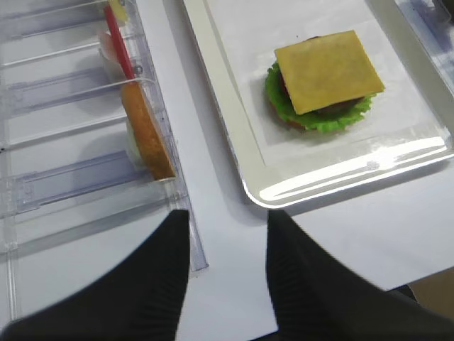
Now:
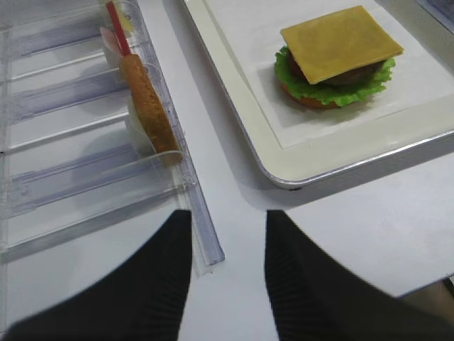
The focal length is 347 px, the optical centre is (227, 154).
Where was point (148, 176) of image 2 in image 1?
[143, 184]
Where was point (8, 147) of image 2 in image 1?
[7, 143]
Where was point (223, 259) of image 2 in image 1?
[207, 266]
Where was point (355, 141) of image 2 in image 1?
[329, 163]
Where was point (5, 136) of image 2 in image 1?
[4, 131]
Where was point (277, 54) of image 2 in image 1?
[269, 69]
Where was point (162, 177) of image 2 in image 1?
[156, 187]
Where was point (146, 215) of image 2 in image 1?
[141, 222]
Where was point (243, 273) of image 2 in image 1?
[223, 279]
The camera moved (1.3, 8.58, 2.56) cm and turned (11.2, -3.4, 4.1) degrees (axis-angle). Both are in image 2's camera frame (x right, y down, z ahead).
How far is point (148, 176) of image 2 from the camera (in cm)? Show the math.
Match in image 1: (143, 184)
Lens distortion: small
With the camera's turn undone = (143, 184) rotated by (-11.2, 3.4, -4.1) degrees = (167, 259)
Disparity in y = 259 - 176 = 83 px
Pixels from centre = 259 - 154 = 105 px
Depth = (focal length · move down - pixels from centre · move ahead) / disparity = (347 · 8.58 - 105 · 2.56) / 83 = (2977.26 - 268.8) / 83 = 2708.46 / 83 = 32.6 cm
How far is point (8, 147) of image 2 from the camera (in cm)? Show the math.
Match in image 1: (7, 143)
Lens distortion: small
With the camera's turn undone = (7, 143) rotated by (-11.2, 3.4, -4.1) degrees = (34, 225)
Disparity in y = 225 - 147 = 78 px
Pixels from centre = 225 - 154 = 71 px
Depth = (focal length · move down - pixels from centre · move ahead) / disparity = (347 · 8.58 - 71 · 2.56) / 78 = (2977.26 - 181.76) / 78 = 2795.5 / 78 = 35.8 cm
